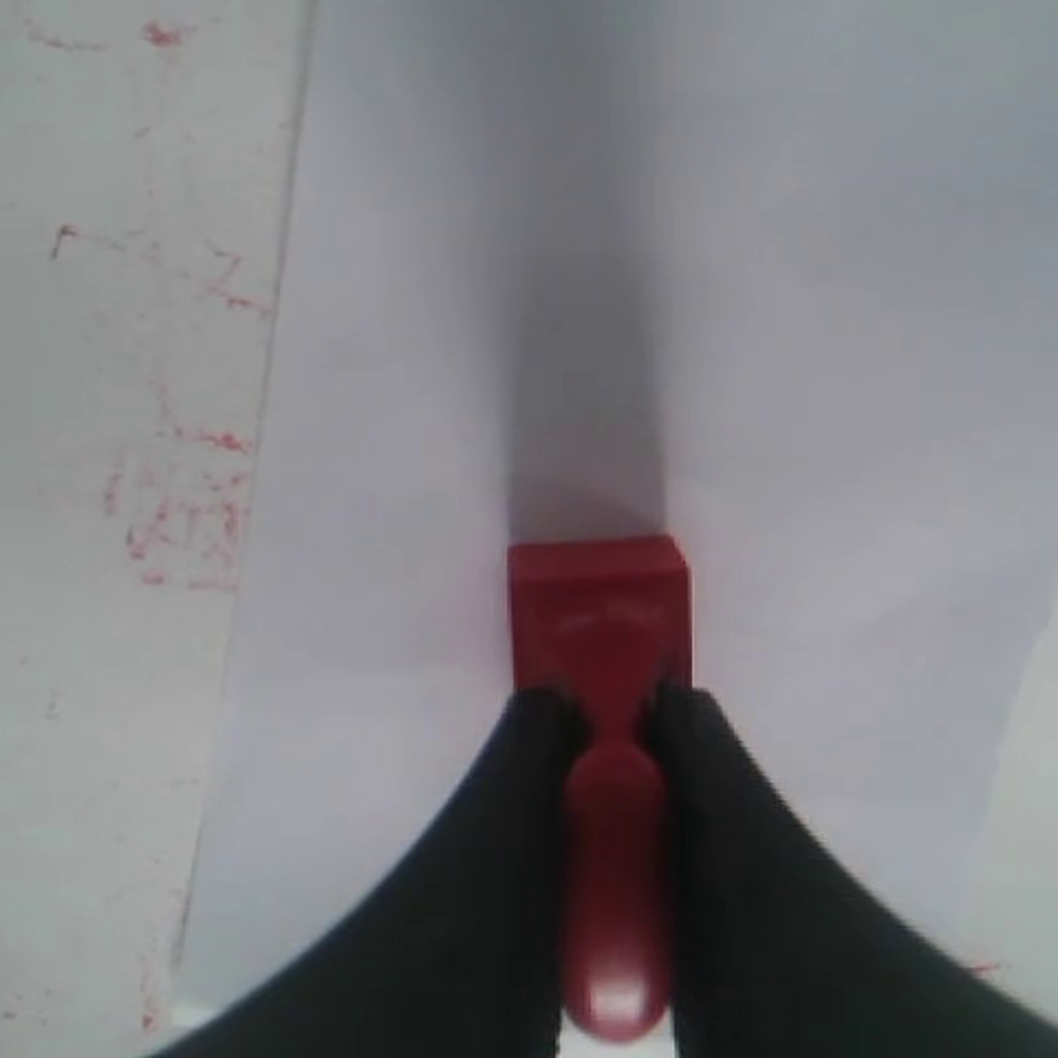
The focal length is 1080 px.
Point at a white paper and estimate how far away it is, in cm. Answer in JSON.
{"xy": [884, 210], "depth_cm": 13.5}
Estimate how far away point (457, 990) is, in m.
0.065
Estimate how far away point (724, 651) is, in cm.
14.2
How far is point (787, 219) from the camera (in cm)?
13.3
